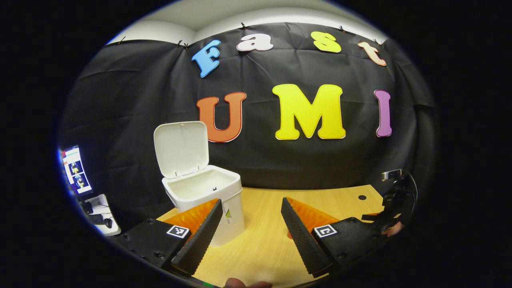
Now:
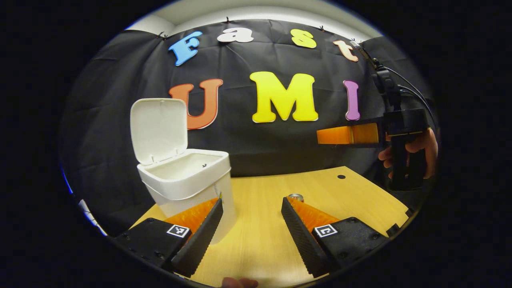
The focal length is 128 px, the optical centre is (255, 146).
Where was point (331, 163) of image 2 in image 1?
[355, 182]
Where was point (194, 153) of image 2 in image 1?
[214, 170]
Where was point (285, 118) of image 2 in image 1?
[309, 136]
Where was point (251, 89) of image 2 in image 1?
[274, 103]
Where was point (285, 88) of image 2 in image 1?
[310, 102]
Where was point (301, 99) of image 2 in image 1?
[328, 114]
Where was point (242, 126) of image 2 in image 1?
[265, 142]
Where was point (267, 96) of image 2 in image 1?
[291, 112]
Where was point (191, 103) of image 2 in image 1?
[217, 116]
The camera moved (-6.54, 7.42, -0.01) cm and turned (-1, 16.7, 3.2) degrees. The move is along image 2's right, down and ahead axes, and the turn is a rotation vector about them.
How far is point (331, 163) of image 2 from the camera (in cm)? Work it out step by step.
Same point in image 1: (355, 182)
Lens distortion: too large to triangulate
Depth by eye: about 68.0 cm
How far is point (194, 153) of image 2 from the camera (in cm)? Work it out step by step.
Same point in image 1: (214, 170)
Lens distortion: too large to triangulate
Depth by eye: about 37.4 cm
